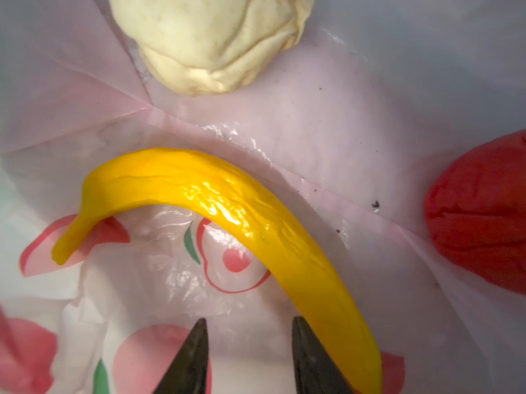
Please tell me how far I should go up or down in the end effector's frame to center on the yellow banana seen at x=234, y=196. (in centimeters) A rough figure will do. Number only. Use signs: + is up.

4

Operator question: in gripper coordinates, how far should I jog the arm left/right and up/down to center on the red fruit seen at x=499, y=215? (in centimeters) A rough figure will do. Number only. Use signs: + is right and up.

11, 4

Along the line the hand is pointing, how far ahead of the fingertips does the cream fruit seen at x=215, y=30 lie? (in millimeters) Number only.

35

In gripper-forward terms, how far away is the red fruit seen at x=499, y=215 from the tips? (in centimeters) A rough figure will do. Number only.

2

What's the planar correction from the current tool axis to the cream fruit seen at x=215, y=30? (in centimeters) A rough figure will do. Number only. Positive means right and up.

-1, 10

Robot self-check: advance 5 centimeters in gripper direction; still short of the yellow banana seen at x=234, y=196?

No.

